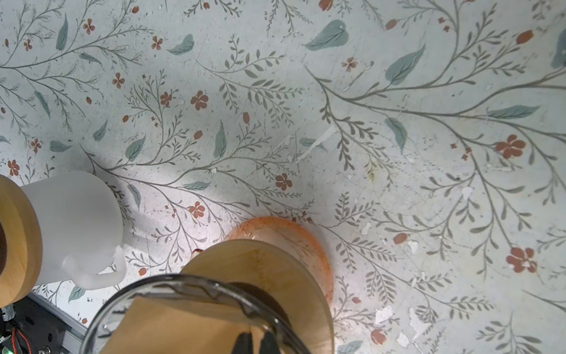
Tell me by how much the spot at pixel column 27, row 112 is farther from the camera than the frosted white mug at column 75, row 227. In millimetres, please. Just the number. 75
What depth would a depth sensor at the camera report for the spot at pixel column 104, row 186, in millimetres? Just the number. 264
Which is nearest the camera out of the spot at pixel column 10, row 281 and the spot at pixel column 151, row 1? spot at pixel column 10, row 281
